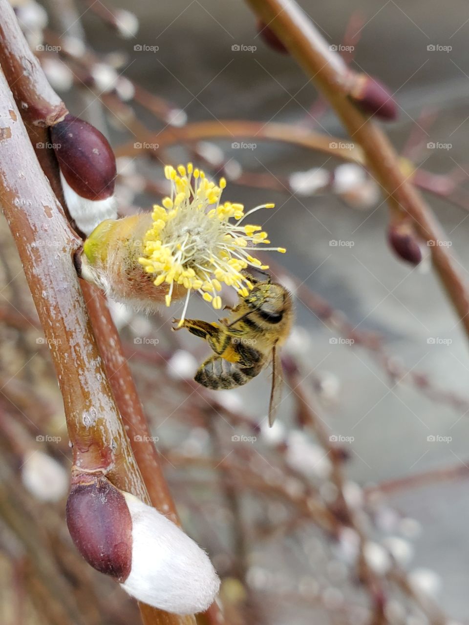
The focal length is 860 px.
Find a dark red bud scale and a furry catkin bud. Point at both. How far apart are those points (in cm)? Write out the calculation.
Dark red bud scale: pixel (101, 525), depth ≈ 8.6 cm
Furry catkin bud: pixel (139, 547), depth ≈ 8.6 cm
Difference in the image plane ≈ 0.4 cm
Depth difference = 8.6 - 8.6 = 0.0 cm
Total distance = √(difference in the image plane² + depth difference²) = √(0.4² + 0.0²) = 0.4 cm
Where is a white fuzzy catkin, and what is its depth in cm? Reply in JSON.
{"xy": [167, 564], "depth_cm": 8.5}
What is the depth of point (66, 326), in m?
0.09
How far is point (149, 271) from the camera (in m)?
0.09
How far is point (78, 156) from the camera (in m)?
0.10
